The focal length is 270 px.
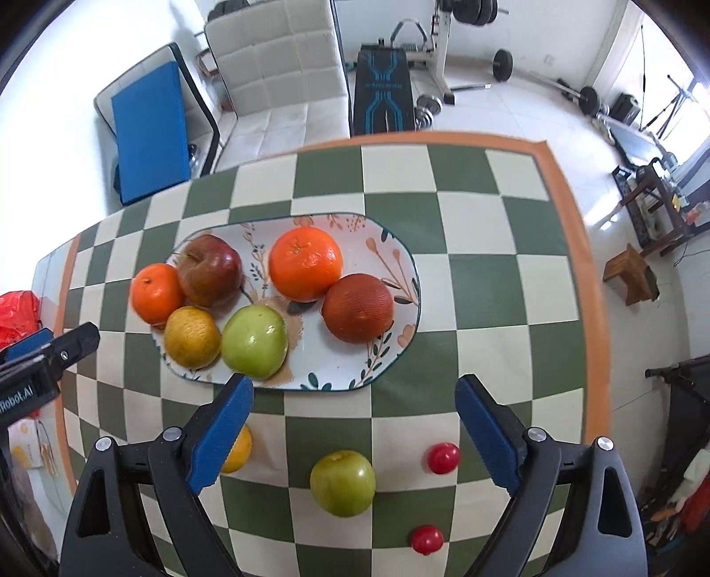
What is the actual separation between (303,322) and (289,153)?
0.717 ft

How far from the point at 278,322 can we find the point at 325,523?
0.664 feet

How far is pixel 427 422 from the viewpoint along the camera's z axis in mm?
219

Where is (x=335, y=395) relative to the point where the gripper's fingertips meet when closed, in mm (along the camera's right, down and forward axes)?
(-17, 47, 102)

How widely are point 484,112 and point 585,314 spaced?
1.594m

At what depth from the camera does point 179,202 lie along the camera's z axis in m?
0.303

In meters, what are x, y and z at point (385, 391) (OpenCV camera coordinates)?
(0.028, 0.078, 0.229)

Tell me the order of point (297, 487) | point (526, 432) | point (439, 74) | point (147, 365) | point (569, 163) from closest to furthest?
point (526, 432) < point (297, 487) < point (147, 365) < point (569, 163) < point (439, 74)

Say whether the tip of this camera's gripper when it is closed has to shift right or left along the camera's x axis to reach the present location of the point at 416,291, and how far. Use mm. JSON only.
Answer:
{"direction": "right", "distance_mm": 50}

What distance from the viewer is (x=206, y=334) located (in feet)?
0.675

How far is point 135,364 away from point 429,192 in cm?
40.4

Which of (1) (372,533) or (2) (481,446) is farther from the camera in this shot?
(1) (372,533)

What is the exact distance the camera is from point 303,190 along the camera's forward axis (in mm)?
284

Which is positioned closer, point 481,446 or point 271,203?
point 481,446

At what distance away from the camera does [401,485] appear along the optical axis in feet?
0.675

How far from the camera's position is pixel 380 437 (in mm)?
219

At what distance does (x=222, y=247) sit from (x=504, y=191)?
0.304 meters

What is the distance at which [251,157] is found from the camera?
0.681 meters

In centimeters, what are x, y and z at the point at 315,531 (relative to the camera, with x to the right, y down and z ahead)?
(-3.7, 22.9, 19.8)

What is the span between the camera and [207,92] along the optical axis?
3.893ft

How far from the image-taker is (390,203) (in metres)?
0.271

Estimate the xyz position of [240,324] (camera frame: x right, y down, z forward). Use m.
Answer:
(-0.085, 0.018, 0.195)

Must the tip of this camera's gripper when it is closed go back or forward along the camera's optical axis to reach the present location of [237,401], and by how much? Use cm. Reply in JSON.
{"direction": "back", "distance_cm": 3.5}

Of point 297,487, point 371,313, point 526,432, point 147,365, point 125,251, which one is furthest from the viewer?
point 125,251

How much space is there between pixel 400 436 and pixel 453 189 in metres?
0.257

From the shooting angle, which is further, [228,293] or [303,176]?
[303,176]

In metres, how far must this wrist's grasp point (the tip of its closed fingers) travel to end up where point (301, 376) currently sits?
0.103
